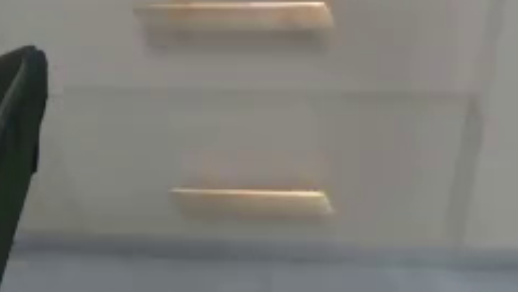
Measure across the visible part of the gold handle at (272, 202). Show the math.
Real size: about 15.5 cm
Edges: (174, 201), (329, 204)
Size in pixels = sqrt((329 - 174)^2 + (204 - 201)^2) = 155 px
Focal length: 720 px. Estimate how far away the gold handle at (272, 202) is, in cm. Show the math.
Distance from the camera = focal length * real size / size in pixels = 720 * 15.5 / 155 = 72.0 cm
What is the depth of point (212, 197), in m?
0.686
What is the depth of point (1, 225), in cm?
11.8
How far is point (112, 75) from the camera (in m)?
0.612
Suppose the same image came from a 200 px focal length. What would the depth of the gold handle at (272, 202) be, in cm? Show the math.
Distance from the camera = focal length * real size / size in pixels = 200 * 15.5 / 155 = 20.0 cm
